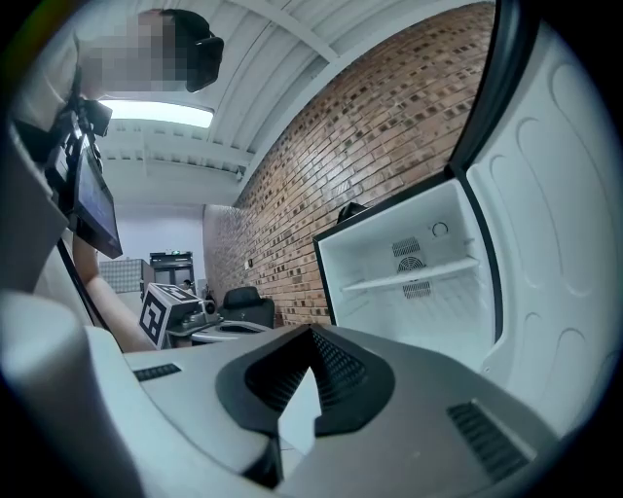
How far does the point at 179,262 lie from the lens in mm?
4358

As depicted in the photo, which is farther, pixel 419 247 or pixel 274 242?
pixel 274 242

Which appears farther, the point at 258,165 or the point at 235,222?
the point at 235,222

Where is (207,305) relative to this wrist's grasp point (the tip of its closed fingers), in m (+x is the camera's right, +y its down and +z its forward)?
(-0.138, 0.031, 0.071)

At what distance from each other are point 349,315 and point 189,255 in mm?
6194

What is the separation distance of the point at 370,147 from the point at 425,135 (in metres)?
0.265

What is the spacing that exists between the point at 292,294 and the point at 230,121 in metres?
1.904

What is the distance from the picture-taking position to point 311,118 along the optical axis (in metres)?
0.875

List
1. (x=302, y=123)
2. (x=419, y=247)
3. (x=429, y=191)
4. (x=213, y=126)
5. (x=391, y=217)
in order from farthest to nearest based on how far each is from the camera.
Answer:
(x=213, y=126), (x=302, y=123), (x=419, y=247), (x=391, y=217), (x=429, y=191)

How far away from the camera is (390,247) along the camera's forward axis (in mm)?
450

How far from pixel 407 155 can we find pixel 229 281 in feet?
9.416

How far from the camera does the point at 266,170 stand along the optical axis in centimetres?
135.1

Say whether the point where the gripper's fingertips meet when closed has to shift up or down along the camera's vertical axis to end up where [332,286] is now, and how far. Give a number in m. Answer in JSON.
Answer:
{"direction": "down", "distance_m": 0.059}

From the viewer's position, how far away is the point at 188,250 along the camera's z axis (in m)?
4.368

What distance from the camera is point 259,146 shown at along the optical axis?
1585mm

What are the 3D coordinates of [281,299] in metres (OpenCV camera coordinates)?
(-0.225, 0.436, 1.185)

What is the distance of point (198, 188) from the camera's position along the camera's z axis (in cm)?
160.4

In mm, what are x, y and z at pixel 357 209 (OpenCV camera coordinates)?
(173, -134, 489)

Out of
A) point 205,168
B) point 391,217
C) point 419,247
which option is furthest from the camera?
point 205,168

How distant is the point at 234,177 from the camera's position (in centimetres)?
193.4

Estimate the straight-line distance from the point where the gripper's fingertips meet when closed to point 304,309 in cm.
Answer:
96.4

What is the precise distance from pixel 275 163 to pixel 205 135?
106.8cm

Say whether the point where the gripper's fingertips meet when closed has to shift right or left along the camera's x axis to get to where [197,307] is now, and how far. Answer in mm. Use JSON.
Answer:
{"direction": "left", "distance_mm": 148}

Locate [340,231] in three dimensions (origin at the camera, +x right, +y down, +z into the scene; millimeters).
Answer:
(82, -41, 372)

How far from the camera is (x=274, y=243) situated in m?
1.246

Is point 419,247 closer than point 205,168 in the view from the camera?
Yes

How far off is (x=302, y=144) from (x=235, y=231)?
5.301ft
